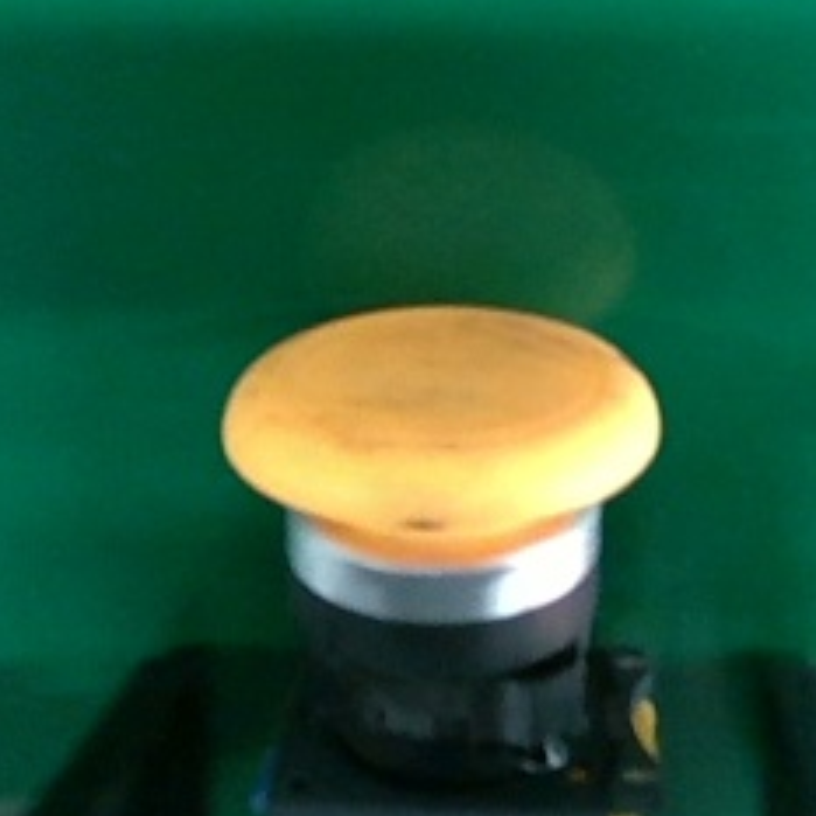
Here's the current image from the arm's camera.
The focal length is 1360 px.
In the real world, how long is the yellow-capped button?
around 3.9 cm
From the camera, how far is the yellow-capped button?
around 11.8 cm
